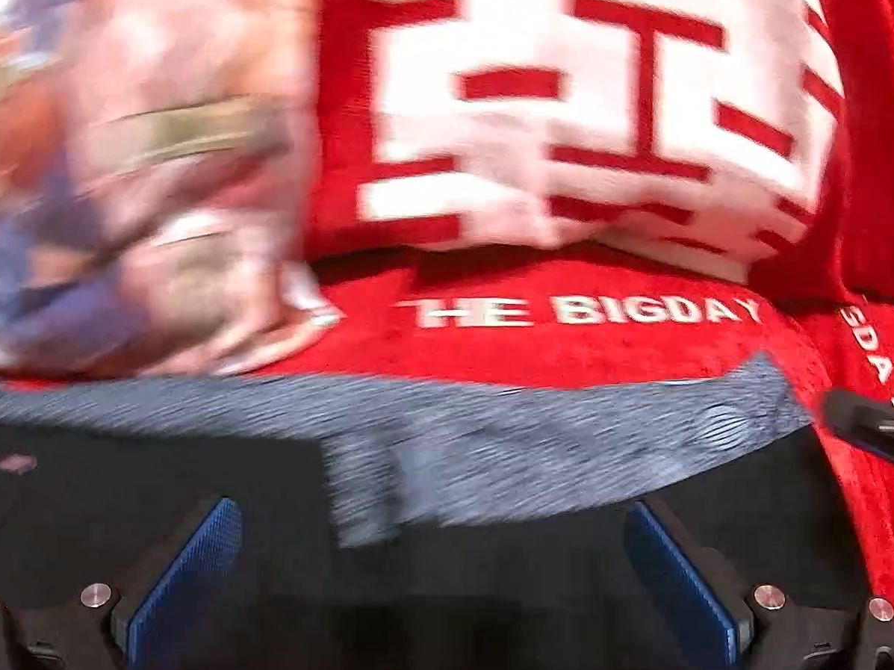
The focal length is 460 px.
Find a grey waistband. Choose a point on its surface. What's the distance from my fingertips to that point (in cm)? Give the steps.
Where the fingertips would meet: at (427, 484), depth ≈ 13.1 cm
Grey waistband: at (411, 448), depth ≈ 19.5 cm
Forward = object depth - fingertip depth = 19.5 - 13.1 = 6.4 cm
Right of the fingertips ≈ -0.7 cm
Down from the fingertips ≈ 0.1 cm
Total distance = √(forward² + right² + down²) = √(6.4² + (-0.7)² + 0.1²) = 6.4 cm
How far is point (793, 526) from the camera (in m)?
0.184
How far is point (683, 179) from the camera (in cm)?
25.5
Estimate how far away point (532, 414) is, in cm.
20.6
